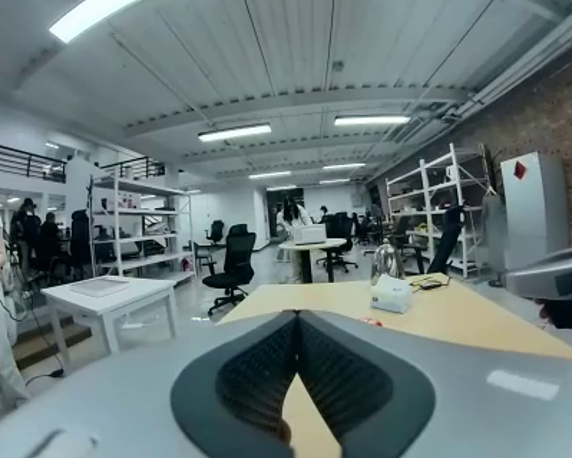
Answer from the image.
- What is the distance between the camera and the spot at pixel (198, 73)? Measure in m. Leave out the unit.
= 2.03
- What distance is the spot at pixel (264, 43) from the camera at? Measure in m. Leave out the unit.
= 1.70
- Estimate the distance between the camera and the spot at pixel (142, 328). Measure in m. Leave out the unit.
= 2.18
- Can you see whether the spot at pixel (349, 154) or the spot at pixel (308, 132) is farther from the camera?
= spot at pixel (349, 154)
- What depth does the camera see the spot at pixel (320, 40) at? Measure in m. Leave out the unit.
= 1.69
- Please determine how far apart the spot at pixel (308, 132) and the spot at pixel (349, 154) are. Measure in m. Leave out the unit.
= 1.59
